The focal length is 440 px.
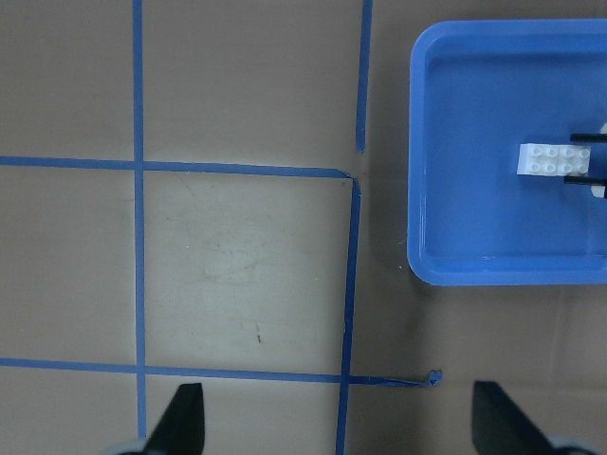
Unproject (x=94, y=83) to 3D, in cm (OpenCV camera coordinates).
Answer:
(-22.9, -15.4, 47.0)

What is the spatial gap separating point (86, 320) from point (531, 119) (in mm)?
545

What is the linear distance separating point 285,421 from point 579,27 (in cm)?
52.5

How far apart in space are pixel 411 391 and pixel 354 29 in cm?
40.9

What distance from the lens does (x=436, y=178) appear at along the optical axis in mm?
476

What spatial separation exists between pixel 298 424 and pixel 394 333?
16.0cm

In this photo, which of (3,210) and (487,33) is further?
(3,210)

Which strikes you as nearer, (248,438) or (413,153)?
(413,153)

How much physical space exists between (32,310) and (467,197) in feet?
1.680

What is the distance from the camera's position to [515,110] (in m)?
0.464

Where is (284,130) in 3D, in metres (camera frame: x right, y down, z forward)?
(-0.026, -0.104, 0.473)

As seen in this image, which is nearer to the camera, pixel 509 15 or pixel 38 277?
pixel 509 15

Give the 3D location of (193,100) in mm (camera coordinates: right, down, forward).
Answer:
(-123, -135, 471)

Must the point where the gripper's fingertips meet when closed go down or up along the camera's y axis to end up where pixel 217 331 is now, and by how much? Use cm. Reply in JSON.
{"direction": "down", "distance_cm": 6.3}

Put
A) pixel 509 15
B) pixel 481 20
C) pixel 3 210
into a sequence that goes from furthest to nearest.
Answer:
1. pixel 3 210
2. pixel 509 15
3. pixel 481 20

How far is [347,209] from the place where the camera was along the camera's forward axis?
0.484 meters

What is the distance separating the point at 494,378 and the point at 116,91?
534mm

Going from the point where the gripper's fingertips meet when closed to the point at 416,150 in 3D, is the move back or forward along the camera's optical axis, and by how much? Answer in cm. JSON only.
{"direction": "forward", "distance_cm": 28.1}

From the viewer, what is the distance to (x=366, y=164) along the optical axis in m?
0.477

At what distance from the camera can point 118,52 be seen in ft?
1.526

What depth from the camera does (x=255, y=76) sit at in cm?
46.6

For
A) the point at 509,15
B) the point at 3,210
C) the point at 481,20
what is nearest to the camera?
the point at 481,20

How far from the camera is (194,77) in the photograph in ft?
1.534

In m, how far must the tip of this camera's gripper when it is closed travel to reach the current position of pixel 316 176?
0.339

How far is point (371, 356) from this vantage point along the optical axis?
510mm

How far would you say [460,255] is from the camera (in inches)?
19.24

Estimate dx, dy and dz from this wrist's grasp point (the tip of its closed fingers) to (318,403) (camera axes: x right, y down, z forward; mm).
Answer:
(1, 151, 359)
